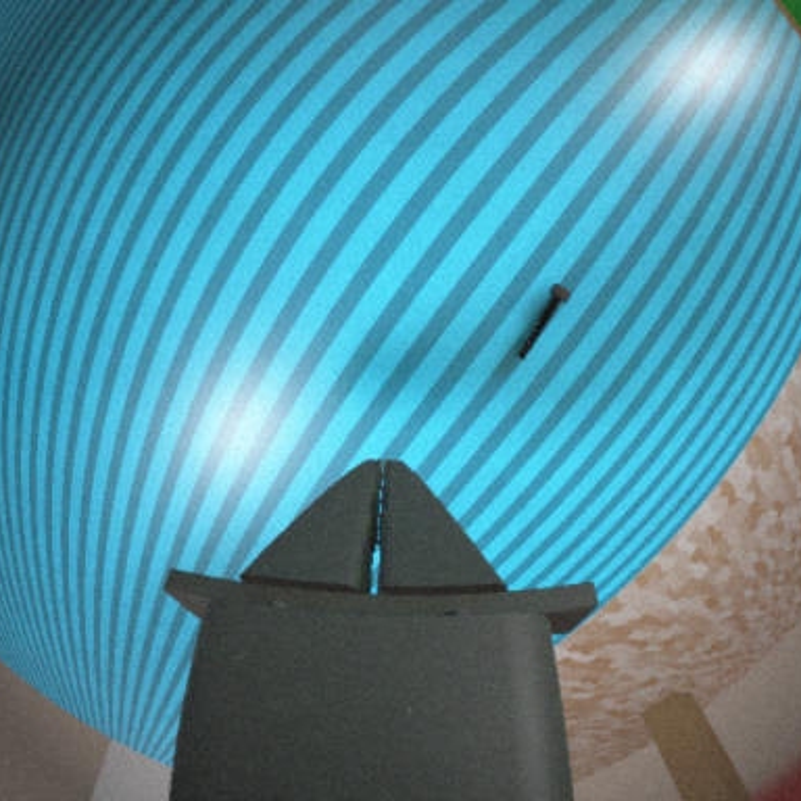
Operator: Distance, please: fingertips to the bolt. No need to be exact. Don't use digits.
Robot: seven centimetres
Operator: How far do I shift left or right to line up with pixel (676, 207)? No need to be exact. Don't use digits.
Robot: right by eleven centimetres
Operator: For alignment with pixel (240, 249), what lateral step should the arm take? No need to be exact. Don't use digits.
Robot: left by five centimetres
Operator: distance from fingertips to pixel (434, 326)? No need to be exact. Don't use digits.
Robot: five centimetres
Operator: Give the depth of pixel (240, 249) relative to the camera. No need to be exact. Don't use digits.
Robot: eleven centimetres
